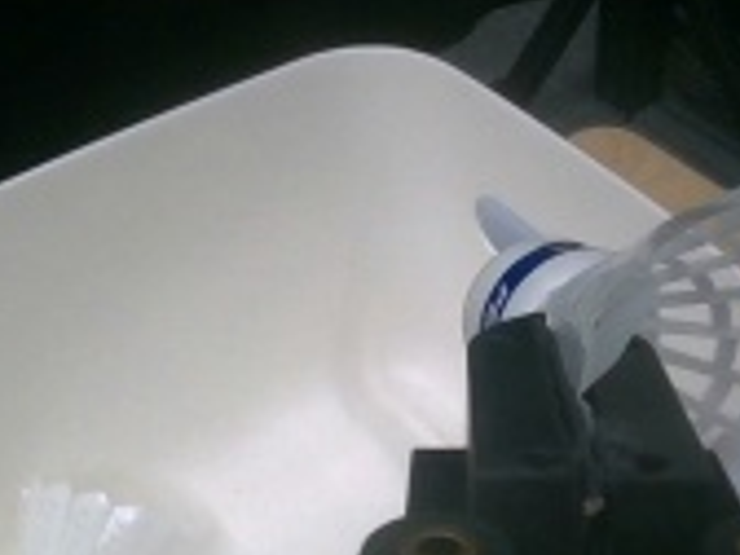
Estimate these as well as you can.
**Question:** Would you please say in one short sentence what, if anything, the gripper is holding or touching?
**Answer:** The gripper is holding what looks like a white shuttlecock with a blue band.

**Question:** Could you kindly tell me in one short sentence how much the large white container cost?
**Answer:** I'm sorry, but I can't tell its price from the photo.

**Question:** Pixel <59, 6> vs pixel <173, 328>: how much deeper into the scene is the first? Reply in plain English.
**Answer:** Around 87.6 cm, I think.

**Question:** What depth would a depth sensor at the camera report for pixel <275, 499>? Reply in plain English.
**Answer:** Close to 36.8 cm.

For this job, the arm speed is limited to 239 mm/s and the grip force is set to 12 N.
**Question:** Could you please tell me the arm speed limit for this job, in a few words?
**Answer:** 239 mm/s

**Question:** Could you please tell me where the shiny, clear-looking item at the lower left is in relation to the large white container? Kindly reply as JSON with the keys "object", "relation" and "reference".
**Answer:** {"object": "shiny clear-looking item", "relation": "in", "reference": "large white container"}

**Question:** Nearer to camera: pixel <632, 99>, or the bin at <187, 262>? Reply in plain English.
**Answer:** The bin at <187, 262>, by the look of it.

